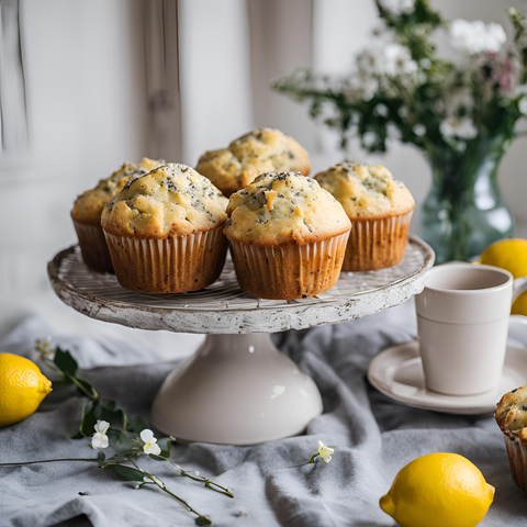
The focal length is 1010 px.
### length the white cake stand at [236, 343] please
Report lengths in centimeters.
23 cm

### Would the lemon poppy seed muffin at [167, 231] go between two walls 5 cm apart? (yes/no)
no

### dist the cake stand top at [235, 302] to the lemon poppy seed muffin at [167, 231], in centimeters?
6 cm

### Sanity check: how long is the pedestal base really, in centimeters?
11 cm

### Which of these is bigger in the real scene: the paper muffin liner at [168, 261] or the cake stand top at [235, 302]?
the cake stand top

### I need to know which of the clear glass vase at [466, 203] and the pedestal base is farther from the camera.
the clear glass vase

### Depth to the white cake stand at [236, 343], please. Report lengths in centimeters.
69 cm

